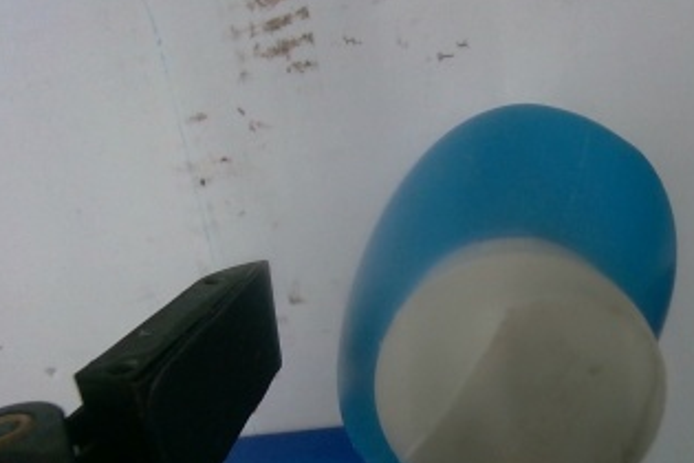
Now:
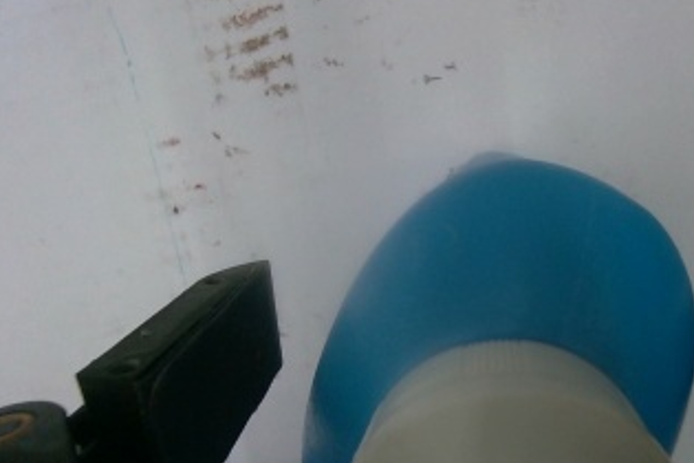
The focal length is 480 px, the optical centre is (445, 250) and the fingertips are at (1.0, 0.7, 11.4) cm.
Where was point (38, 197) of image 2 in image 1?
[74, 170]
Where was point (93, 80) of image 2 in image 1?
[126, 58]
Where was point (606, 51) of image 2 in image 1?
[612, 31]
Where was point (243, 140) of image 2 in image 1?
[266, 114]
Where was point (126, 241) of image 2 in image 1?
[157, 211]
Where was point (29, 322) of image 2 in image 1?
[68, 289]
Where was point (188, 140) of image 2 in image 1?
[214, 115]
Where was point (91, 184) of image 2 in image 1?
[124, 157]
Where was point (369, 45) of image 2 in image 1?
[385, 24]
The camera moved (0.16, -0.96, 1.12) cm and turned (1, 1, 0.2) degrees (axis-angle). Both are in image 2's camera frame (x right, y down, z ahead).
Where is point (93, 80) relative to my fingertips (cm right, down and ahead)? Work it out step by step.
In image 1: (126, 58)
Lens distortion: small
Corrected for the turn = (126, 58) rotated by (-1, -1, -0.2) degrees = (115, 67)
Parallax in x = 115 - 93 = 22 px
Pixels from centre = 115 - 445 = -330 px
Depth = (focal length · move right - pixels from centre · move ahead) / parallax = (480 · 0.16 - (-330) · 1.12) / 22 = (76.8 - (-369.6)) / 22 = 446.4 / 22 = 20.3 cm
Right of the camera ≈ -15.1 cm
Down from the camera ≈ -7.3 cm
From the fingertips = (right, down, depth) - fingertips = (-15.1, -7.3, 20.3) - (1.0, 0.7, 11.4) = (-16.1, -8.0, 8.9) cm
Would closing now pinch that exact spot? no
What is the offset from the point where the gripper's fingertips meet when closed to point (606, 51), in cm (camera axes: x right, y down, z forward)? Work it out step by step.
In image 1: (612, 31)
Lens distortion: small
Corrected for the turn = (612, 31) rotated by (-1, -1, -0.2) degrees = (601, 42)
Parallax in y = 42 - 51 = -9 px, too small to triangulate
Depth by eye ≈ 19.5 cm
Right of the camera = (x - centre x) · depth / focal length = (606 - 445) · 19.5 / 480 = 6.5 cm
Down from the camera = (y - centre y) · depth / focal length = (51 - 250) · 19.5 / 480 = -8.1 cm
From the fingertips = (right, down, depth) - fingertips = (6.5, -8.1, 19.5) - (1.0, 0.7, 11.4) = (5.5, -8.8, 8.1) cm
Would closing now pinch that exact spot? no
